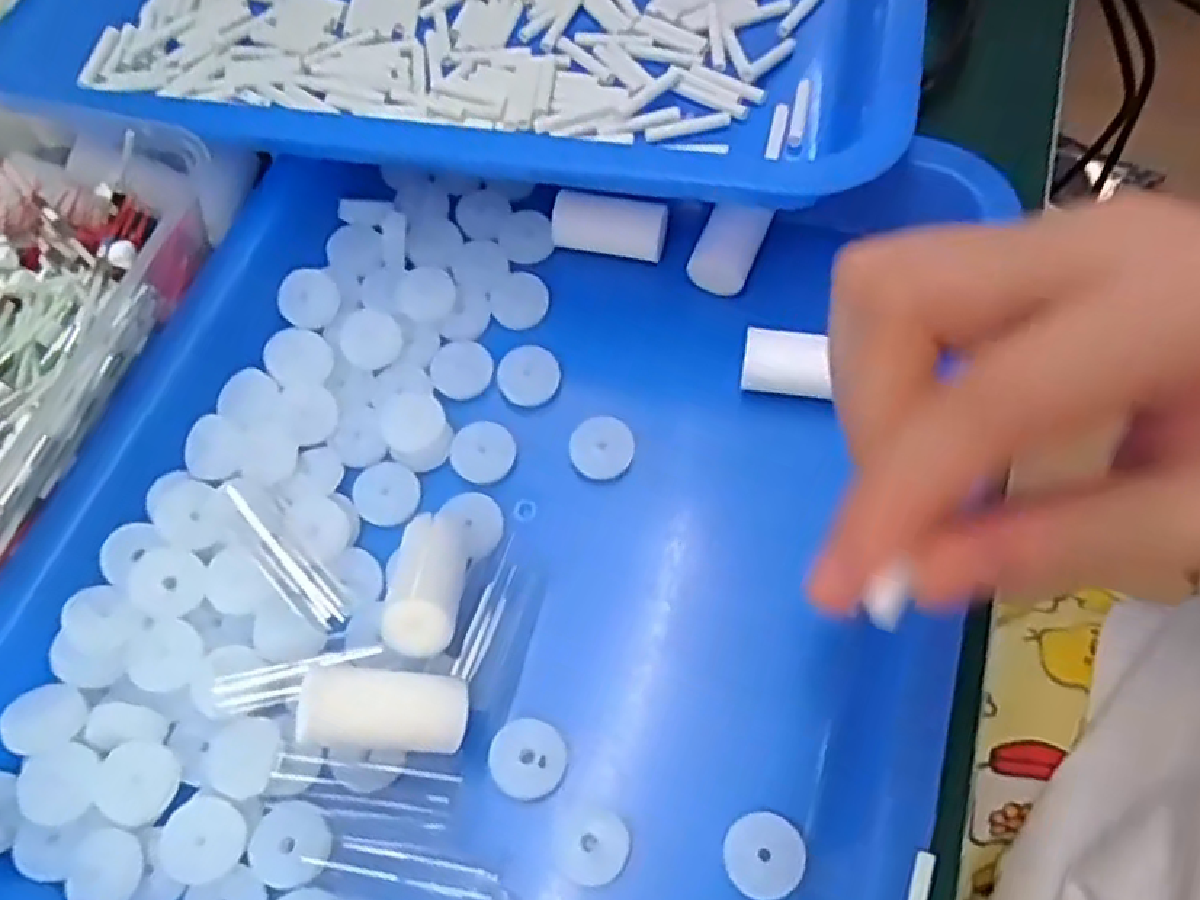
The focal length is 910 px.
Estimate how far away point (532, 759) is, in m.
0.250
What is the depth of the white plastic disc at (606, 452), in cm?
30.0
